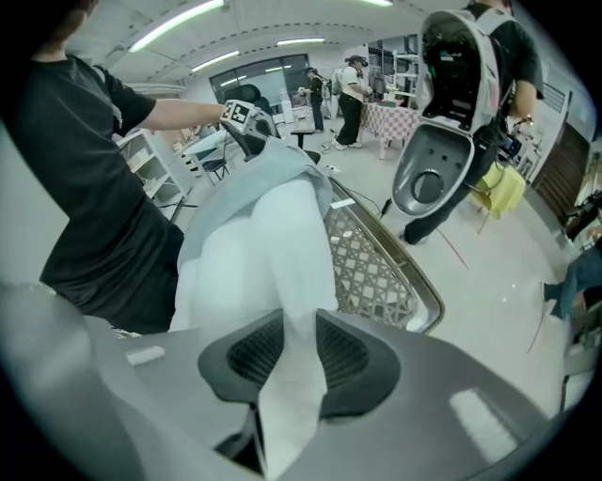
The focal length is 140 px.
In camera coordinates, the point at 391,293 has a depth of 11.5 inches.
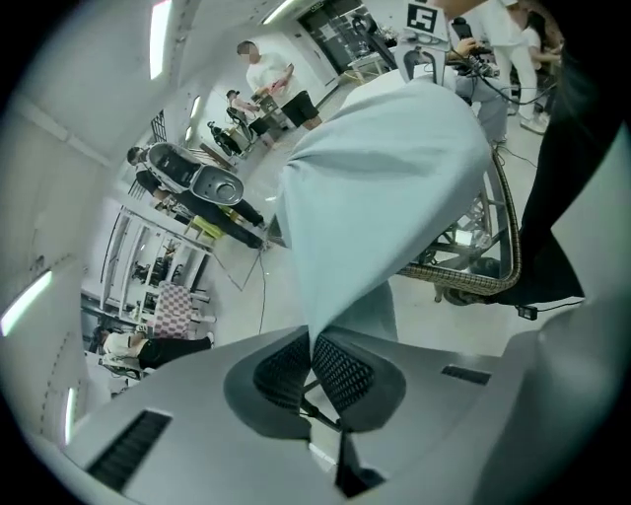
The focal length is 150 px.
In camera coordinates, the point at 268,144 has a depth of 135.6 inches.
